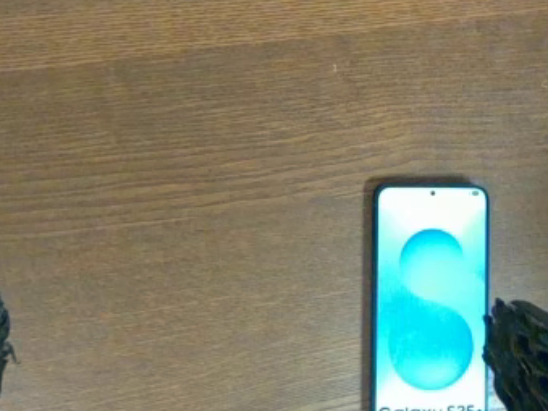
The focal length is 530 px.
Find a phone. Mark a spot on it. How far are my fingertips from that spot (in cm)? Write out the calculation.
Where the fingertips would meet: pixel (251, 324), depth ≈ 9.5 cm
Phone: pixel (429, 217), depth ≈ 34.1 cm
Ahead = object depth − fingertip depth = 34.1 − 9.5 = 24.6 cm
Right of the fingertips ≈ 11.3 cm
Down from the fingertips ≈ 1.8 cm
Straight-line distance = √(ahead² + right² + down²) = √(24.6² + 11.3² + 1.8²) = 27.1 cm
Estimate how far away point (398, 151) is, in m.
0.349
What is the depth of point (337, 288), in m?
0.341
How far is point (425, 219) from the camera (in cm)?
34.1
